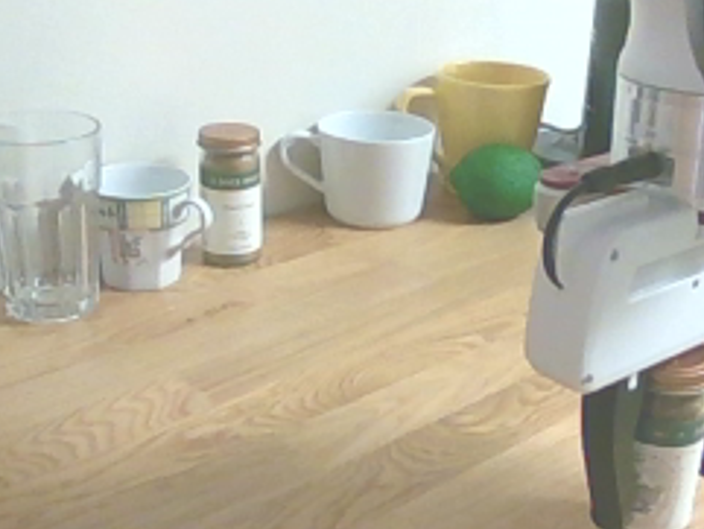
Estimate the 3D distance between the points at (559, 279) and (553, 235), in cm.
2.2
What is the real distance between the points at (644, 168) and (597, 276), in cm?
5.6
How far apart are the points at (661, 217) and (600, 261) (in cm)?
4.0
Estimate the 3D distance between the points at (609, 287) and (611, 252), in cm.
1.6
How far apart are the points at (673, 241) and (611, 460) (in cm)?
11.5
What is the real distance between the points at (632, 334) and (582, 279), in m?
0.046
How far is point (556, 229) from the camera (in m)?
0.473
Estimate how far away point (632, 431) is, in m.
0.542
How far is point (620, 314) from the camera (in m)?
0.494
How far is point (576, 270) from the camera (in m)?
0.478
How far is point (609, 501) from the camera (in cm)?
56.6
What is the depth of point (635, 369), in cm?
52.7
